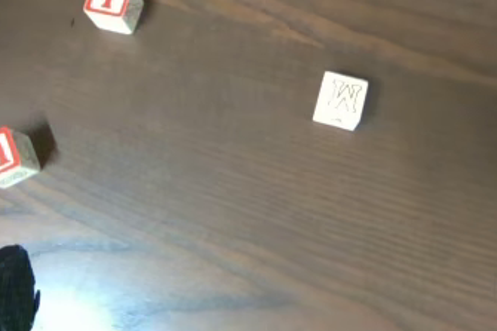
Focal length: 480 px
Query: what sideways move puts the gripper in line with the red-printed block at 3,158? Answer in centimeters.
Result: 17.3 cm left
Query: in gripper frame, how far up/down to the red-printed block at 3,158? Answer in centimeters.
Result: 9.4 cm down
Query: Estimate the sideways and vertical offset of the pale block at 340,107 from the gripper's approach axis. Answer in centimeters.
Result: 5.2 cm right, then 6.5 cm down
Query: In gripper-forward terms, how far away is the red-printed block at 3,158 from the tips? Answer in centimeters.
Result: 20.3 cm
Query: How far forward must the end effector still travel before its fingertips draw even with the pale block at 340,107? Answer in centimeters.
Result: 22.2 cm
